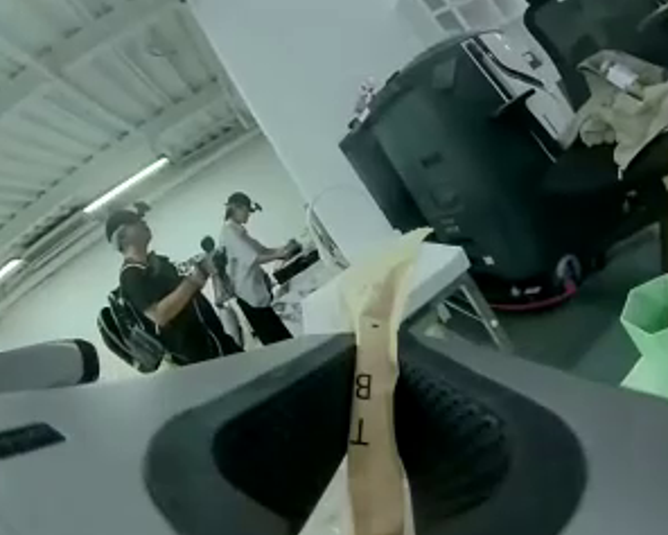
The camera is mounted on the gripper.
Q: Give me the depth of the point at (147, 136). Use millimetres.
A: 3461 mm.
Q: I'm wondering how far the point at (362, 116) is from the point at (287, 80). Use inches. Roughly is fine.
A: 20 in.
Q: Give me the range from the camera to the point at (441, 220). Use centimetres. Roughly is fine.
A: 142 cm.
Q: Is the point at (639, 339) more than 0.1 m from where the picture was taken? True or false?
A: True.
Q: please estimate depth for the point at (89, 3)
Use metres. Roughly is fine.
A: 1.53 m.
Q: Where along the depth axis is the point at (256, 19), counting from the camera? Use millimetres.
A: 1461 mm.
